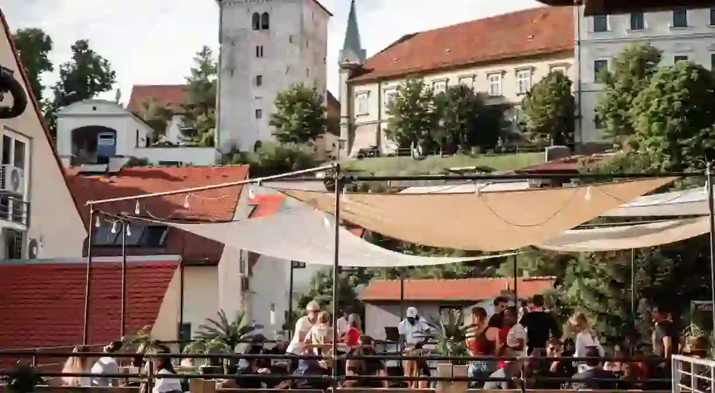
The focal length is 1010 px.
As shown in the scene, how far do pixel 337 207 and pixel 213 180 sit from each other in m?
25.0

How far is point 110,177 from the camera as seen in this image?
3400cm

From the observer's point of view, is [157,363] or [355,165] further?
[355,165]

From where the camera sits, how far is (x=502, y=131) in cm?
7488

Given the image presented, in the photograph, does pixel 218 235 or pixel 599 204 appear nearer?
pixel 599 204

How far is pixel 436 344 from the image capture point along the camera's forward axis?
14.1m

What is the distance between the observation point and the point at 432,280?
44.5 m

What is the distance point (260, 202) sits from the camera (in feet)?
121

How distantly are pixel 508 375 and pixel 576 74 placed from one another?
66032 millimetres

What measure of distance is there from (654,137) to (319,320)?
1518 inches

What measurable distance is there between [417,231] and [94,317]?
31.1ft

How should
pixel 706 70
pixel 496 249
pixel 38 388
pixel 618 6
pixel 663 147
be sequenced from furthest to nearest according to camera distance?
pixel 706 70 > pixel 663 147 > pixel 496 249 > pixel 38 388 > pixel 618 6

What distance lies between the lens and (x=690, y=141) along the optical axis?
150 feet

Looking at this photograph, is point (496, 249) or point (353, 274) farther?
point (353, 274)

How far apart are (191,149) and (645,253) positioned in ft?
151

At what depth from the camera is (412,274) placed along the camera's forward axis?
164 feet

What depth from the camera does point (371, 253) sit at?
1323 cm

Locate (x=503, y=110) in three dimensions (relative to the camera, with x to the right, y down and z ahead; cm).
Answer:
(1140, -667, 7838)

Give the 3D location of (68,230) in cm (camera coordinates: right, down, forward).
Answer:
(-726, 85, 2522)

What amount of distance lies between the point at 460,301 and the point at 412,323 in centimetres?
2788

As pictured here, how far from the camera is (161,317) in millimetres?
20109

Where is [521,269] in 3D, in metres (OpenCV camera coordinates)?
(6.86, 3.03, 41.97)

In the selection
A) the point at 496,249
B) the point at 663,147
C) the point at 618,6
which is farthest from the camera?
the point at 663,147
